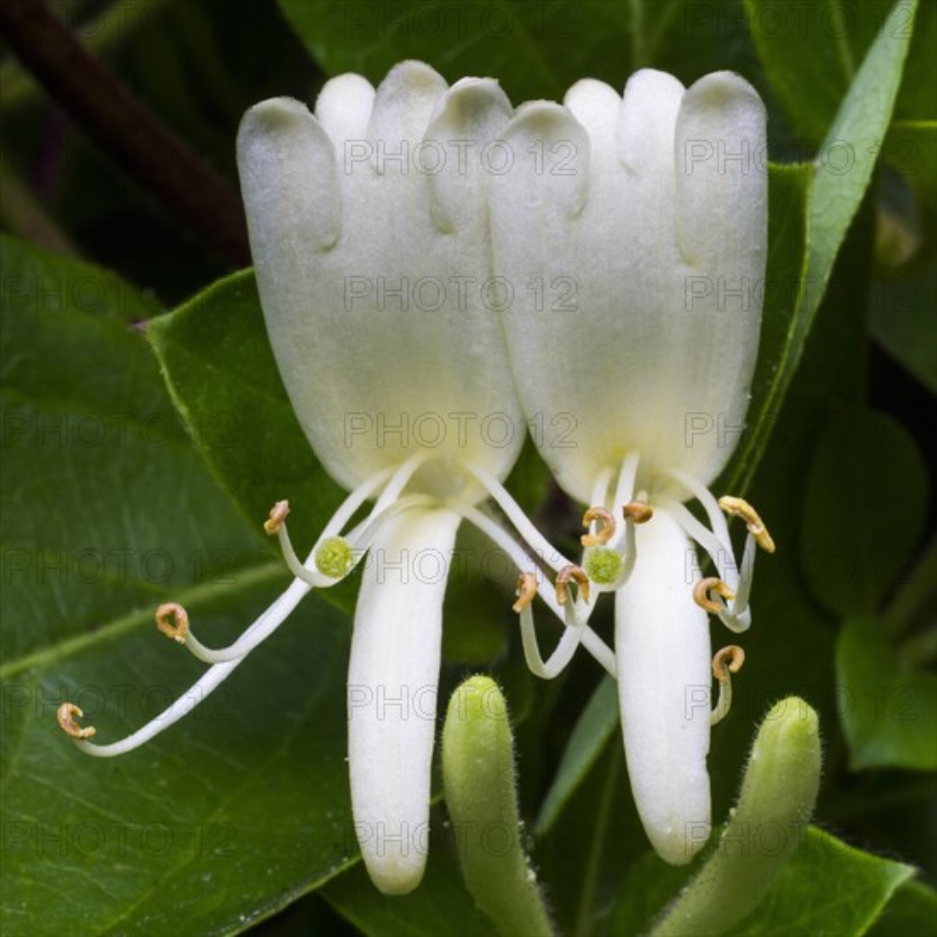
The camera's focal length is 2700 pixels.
the white petal located at (636, 278) span across: 12 millimeters
the white petal located at (636, 278) distance from viewpoint: 122 millimeters
length (the white petal located at (636, 278)): 20 millimeters
camera-to-curled stamen filament located at (189, 694) distance: 125 millimeters
